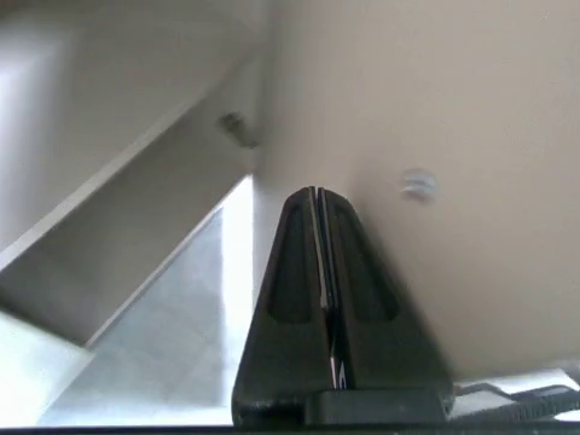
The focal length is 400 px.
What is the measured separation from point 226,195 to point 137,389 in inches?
13.01

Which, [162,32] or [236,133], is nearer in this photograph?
[162,32]

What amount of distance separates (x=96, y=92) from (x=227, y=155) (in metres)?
0.29

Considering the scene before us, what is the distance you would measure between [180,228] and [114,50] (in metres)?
0.29

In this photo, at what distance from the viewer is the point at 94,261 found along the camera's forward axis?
550 millimetres

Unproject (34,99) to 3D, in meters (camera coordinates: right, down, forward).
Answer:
(-0.225, -0.104, 0.344)

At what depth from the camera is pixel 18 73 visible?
346mm

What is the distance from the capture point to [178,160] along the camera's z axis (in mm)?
635

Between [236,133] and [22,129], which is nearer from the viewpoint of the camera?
[22,129]

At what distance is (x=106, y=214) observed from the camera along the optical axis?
1.864ft

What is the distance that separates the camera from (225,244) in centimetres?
70.3

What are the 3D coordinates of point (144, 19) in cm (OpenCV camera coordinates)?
(-15.4, -20.8, 41.5)

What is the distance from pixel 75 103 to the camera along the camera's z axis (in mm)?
362

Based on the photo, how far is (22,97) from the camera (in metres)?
0.34

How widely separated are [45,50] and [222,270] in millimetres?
421

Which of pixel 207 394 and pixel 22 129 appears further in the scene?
pixel 207 394

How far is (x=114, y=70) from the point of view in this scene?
0.39m

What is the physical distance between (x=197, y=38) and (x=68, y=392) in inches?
20.26

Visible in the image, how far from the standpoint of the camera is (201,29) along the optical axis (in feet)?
1.44

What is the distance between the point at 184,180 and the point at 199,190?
1.18 inches

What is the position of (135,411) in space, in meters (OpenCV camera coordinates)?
(-0.226, 0.284, 0.570)
